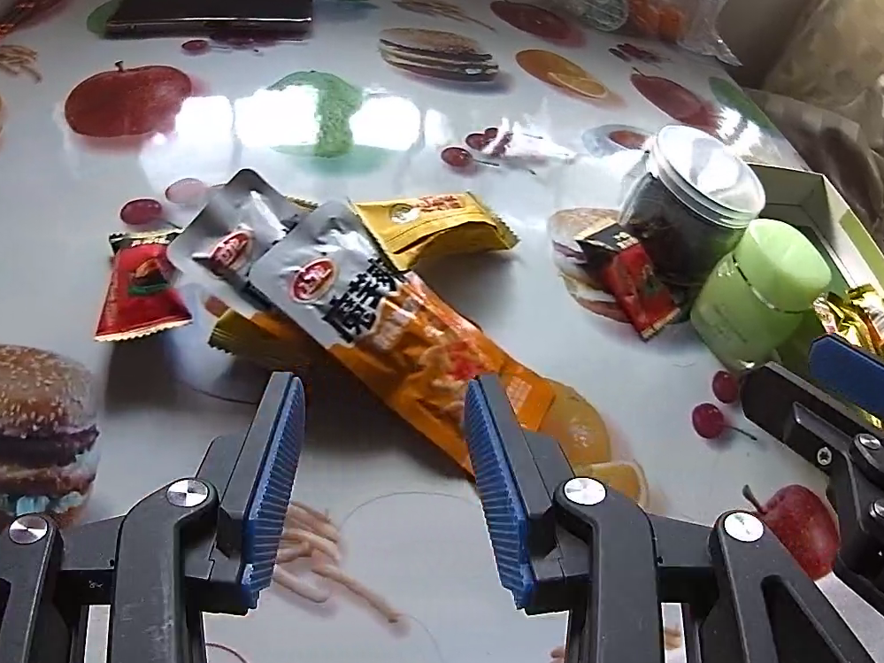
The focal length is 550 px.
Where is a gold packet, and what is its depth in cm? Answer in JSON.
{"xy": [415, 229], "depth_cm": 22.7}
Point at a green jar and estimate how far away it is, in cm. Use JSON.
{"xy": [764, 285], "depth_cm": 20.2}
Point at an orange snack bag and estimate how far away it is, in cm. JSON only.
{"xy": [380, 321], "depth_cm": 19.7}
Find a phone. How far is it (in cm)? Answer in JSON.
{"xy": [149, 10], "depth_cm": 37.2}
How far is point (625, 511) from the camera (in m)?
0.07
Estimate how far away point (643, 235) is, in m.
0.27
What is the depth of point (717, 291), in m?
0.23
